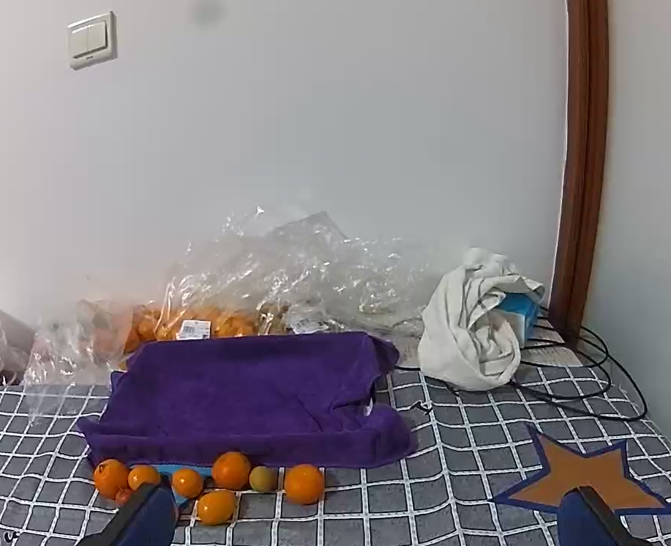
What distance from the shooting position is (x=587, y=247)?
702 millimetres

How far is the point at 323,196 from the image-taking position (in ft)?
2.39

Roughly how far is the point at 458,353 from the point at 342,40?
49.6cm

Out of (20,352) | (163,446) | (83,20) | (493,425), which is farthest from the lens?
(20,352)

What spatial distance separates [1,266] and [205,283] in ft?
1.54

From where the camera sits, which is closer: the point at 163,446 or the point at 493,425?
the point at 163,446

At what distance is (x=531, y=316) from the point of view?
2.093 feet

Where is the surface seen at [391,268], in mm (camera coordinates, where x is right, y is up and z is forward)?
(88, 8, 705)

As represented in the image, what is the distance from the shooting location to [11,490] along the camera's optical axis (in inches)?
15.47

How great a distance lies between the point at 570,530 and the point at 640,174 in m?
0.64

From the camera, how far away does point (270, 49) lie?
641 mm

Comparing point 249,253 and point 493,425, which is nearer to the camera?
point 493,425

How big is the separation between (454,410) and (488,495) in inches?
5.46

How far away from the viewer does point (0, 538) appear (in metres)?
0.33

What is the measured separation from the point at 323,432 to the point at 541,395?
0.28 metres

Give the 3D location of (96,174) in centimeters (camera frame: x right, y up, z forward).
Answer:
(-40.9, 18.6, 69.2)

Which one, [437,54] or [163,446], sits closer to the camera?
[163,446]

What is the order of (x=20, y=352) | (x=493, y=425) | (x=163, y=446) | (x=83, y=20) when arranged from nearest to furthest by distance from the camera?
(x=163, y=446)
(x=493, y=425)
(x=83, y=20)
(x=20, y=352)

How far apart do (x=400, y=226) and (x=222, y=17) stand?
18.08 inches

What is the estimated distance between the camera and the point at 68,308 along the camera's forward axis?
25.65 inches

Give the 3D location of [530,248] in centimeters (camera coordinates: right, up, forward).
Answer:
(34.8, 5.5, 76.4)

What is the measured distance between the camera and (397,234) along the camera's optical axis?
753mm

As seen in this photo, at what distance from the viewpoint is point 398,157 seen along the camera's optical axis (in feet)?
2.32
